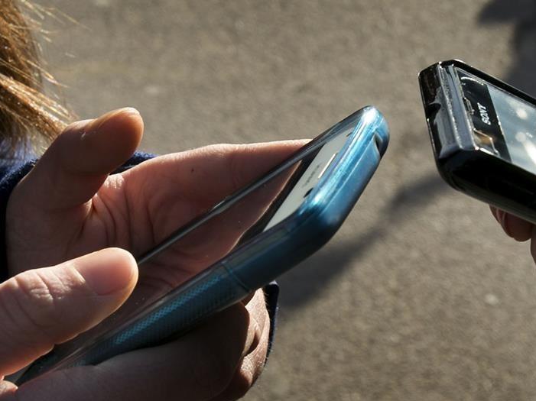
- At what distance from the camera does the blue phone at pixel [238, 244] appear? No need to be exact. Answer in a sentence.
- Measured from the camera, the blue phone at pixel [238, 244] is 37 cm away.
